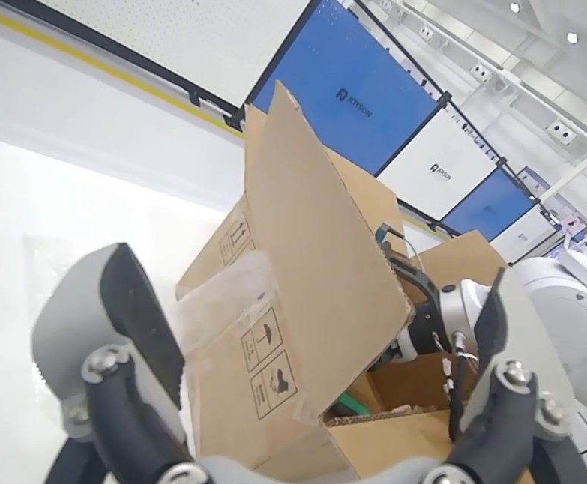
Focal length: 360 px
1. Between the spot at (120, 81) and the spot at (351, 76), which is nearer the lens?
The spot at (120, 81).
2. Kindly provide the distance between the spot at (198, 16) and the spot at (49, 276). No need to be exact. Spell it out.
Two hundred fifteen centimetres.
3. which of the spot at (52, 37) and the spot at (49, 276) does the camera see from farther away
The spot at (52, 37).
